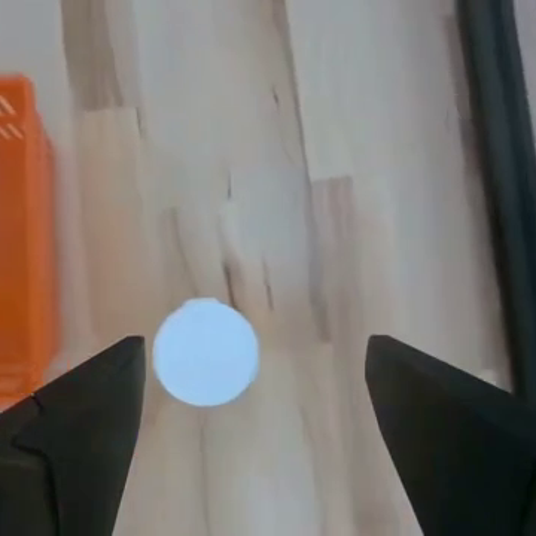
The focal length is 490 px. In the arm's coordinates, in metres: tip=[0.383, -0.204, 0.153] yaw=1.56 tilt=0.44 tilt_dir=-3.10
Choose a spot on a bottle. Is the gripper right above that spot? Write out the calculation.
Bottle: at (206, 353)
Going straight down, the gripper lands at: (240, 332)
Error right in the picture ≈ -0.015 m
Error up in the picture ≈ -0.009 m
Picture right, in the arm's axes = (cos(yaw), sin(yaw)) = (cos(1.56), sin(1.56)) = (0.011, 1.000)
Picture up, in the arm's axes = (-sin(yaw), cos(yaw)) = (-1.000, 0.011)
Move = error right · picture right + error up · picture up = -0.015 · (0.011, 1.000) + (-0.009) · (-1.000, 0.011) = (0.009, -0.015) m
Target = tip + move = (0.383, -0.204) + (0.009, -0.015) = (0.392, -0.219) m
Distance to move = √(0.009² + (-0.015)²) = 0.017 m
Lined up (within 0.02 m)? 0.017 < 0.02, so yes
